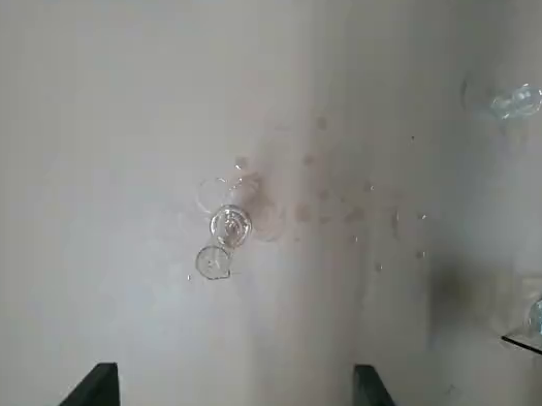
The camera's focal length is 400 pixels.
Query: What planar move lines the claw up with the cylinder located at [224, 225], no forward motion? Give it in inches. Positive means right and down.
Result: [-2.0, -0.7]
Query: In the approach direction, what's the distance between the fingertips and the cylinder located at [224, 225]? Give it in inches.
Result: 17.1
